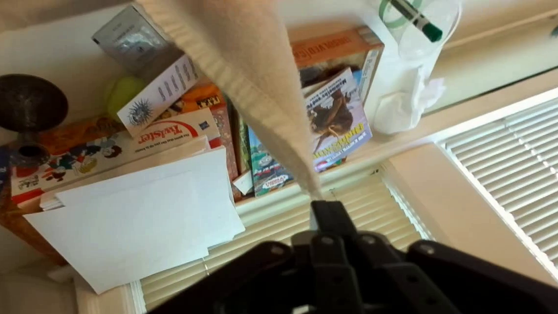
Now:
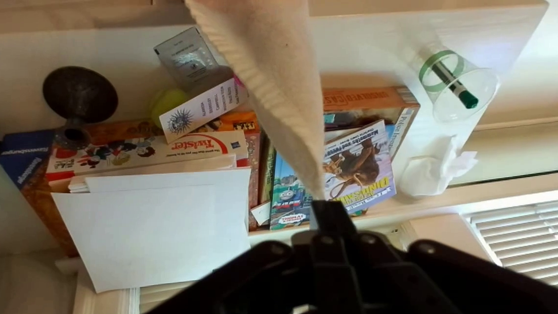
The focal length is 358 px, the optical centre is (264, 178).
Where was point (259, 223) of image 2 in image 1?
[244, 192]
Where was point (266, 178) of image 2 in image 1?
[242, 149]
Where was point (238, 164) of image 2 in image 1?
[211, 145]
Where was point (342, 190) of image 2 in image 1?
[319, 144]
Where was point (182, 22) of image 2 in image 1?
[116, 3]
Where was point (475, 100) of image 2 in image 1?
[439, 33]
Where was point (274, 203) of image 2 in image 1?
[254, 171]
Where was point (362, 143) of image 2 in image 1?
[332, 95]
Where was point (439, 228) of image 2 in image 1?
[417, 161]
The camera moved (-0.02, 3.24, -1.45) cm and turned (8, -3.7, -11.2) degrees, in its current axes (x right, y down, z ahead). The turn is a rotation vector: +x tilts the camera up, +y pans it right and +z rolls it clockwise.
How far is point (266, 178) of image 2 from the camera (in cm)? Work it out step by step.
Same point in image 1: (242, 149)
Lens distortion: small
Corrected for the turn = (242, 149) rotated by (-8, 3.7, 11.2) degrees = (266, 197)
Parallax in y = 197 - 178 = 19 px
Pixels from centre = 197 - 178 = 19 px
Depth = (focal length * move down - pixels from centre * move ahead) / parallax = (358 * 3.24 - 19 * (-1.45)) / 19 = (1159.92 - (-27.55)) / 19 = 1187.47 / 19 = 62.5 cm
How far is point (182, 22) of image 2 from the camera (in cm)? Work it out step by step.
Same point in image 1: (116, 3)
Lens distortion: small
Corrected for the turn = (116, 3) rotated by (-8, 3.7, 11.2) degrees = (179, 43)
Parallax in y = 43 - 22 = 21 px
Pixels from centre = 43 - 178 = -135 px
Depth = (focal length * move down - pixels from centre * move ahead) / parallax = (358 * 3.24 - (-135) * (-1.45)) / 21 = (1159.92 - 195.75) / 21 = 964.17 / 21 = 45.9 cm
